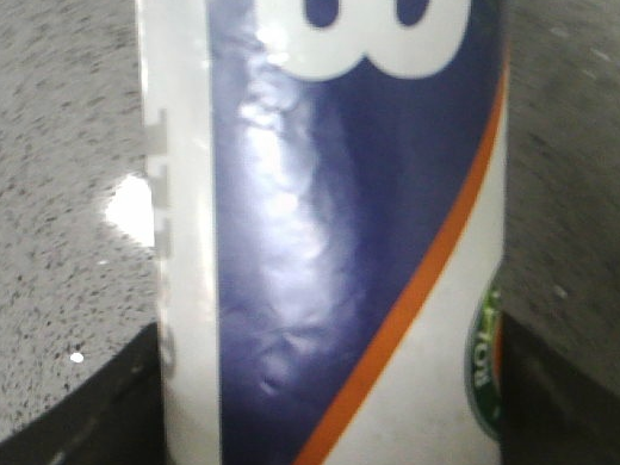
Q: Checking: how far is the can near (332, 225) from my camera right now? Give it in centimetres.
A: 8.0 centimetres from the camera.
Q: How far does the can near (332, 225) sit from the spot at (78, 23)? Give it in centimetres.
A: Best guess: 17.9 centimetres.
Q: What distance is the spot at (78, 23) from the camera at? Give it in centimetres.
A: I'd estimate 21.6 centimetres.
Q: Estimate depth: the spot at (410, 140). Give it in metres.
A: It's about 0.079 metres away.
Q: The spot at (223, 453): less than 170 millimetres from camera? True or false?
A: true
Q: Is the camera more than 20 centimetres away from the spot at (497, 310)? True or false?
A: false
